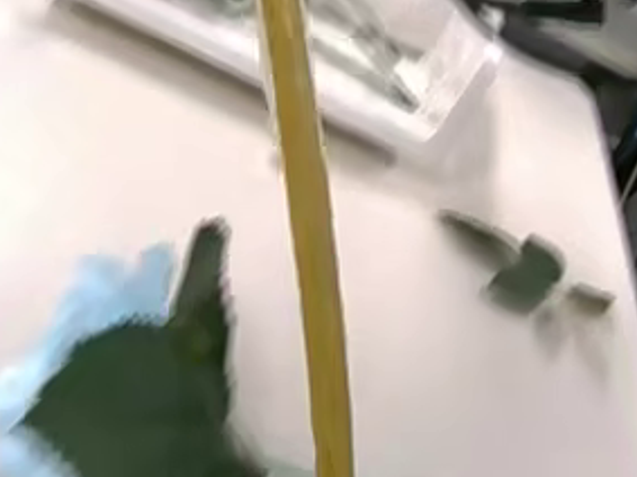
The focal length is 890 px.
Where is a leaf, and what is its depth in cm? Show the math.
Position in the image: (539, 268)
Endpoints: (512, 263), (548, 294)
Span in pixels = sqrt((548 - 512)^2 + (294 - 263)^2) = 48 px
Actual span: about 3.4 cm
Depth = focal length * actual span / span in pixels = 890 * 3.4 / 48 = 63.0 cm
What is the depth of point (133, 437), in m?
0.304
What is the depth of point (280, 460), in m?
0.435
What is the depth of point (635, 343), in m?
0.665
